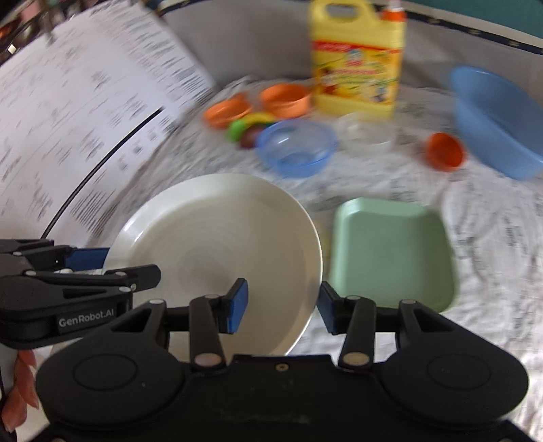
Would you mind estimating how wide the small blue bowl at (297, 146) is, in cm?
11.1 cm.
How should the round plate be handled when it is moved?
It should be gripped securely by its rim and moved slowly so that it does not slip or strike nearby items.
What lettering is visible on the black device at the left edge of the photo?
The word "SONY"
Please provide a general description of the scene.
A black gripper is positioned at a round white plate above a table covered with a patterned cloth. Also on the table are a green square plate, blue bowls, several small orange containers and a yellow jug.
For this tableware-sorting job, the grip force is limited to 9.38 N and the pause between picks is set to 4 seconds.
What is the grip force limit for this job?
The grip force limit is 9.38 N.
